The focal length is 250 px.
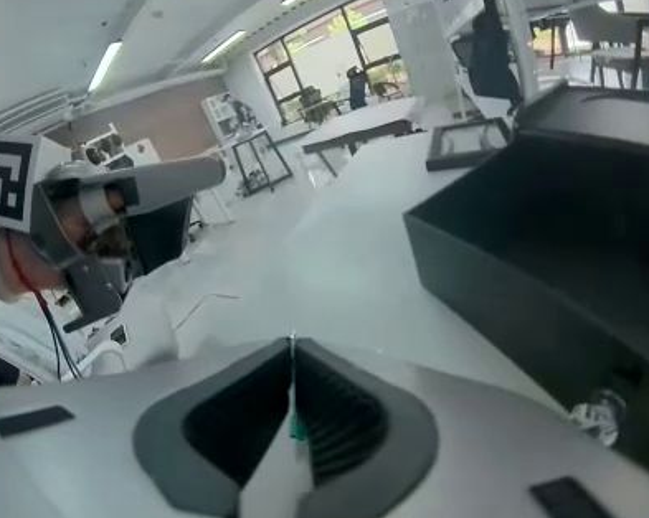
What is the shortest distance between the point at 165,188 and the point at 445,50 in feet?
17.759

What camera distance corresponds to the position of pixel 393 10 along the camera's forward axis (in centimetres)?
308.1

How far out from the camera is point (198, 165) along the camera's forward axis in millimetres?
163

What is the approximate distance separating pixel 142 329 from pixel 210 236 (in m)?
1.880

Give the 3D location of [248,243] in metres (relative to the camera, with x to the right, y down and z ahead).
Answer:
(-0.662, -0.128, 2.101)

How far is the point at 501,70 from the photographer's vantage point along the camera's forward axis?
0.379 metres

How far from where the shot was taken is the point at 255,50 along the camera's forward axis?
4.019 m

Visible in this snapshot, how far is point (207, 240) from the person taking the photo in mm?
2513

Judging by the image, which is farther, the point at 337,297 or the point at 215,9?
the point at 215,9

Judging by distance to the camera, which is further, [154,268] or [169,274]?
[169,274]

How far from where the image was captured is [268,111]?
4675 mm

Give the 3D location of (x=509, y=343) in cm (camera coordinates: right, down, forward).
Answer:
(8.9, 4.3, 10.6)

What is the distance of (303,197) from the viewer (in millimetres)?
2512

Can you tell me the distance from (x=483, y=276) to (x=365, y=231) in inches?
5.83

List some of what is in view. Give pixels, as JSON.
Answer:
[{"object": "black box", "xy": [593, 238]}]

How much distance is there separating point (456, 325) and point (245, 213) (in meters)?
2.822

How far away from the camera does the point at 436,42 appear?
329.3 cm

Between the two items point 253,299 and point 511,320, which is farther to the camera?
point 253,299
